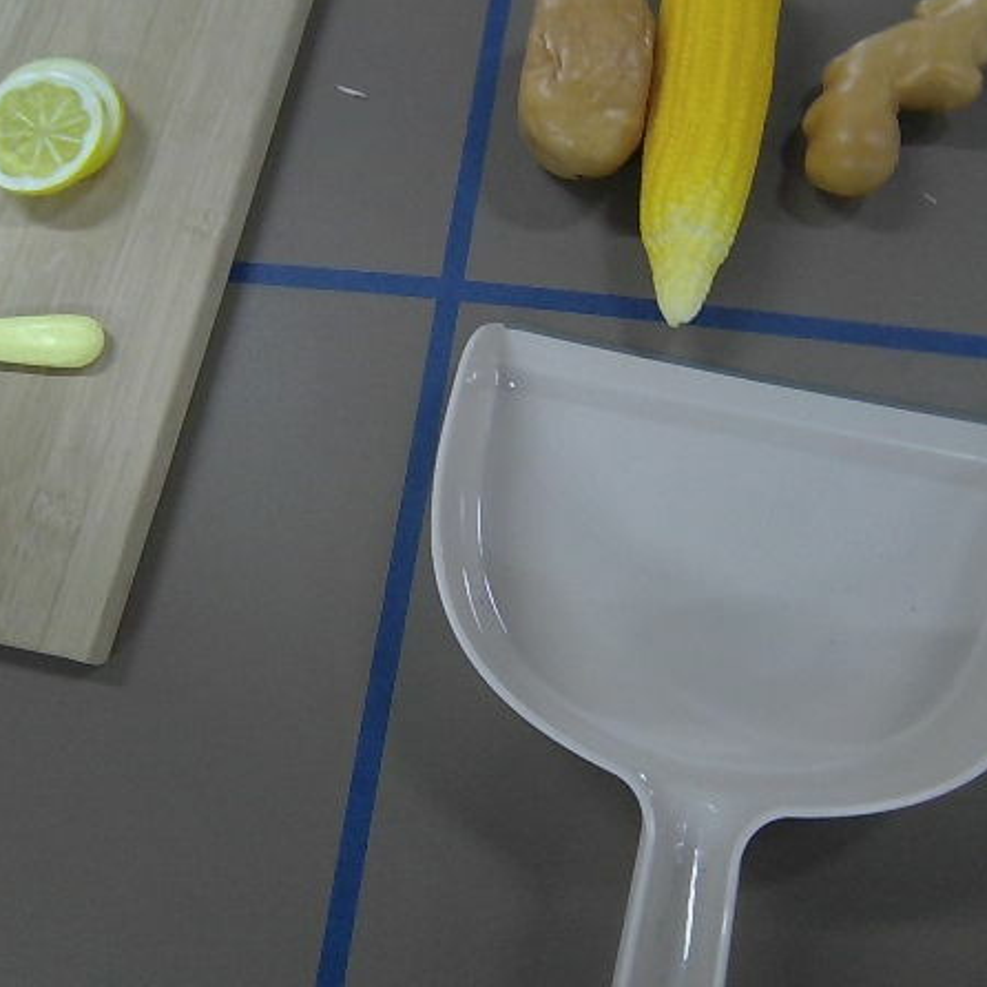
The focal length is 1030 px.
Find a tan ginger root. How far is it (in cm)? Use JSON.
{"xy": [921, 63], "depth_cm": 41.9}
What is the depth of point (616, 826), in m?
0.373
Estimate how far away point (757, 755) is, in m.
0.374
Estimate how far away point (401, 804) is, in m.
0.380
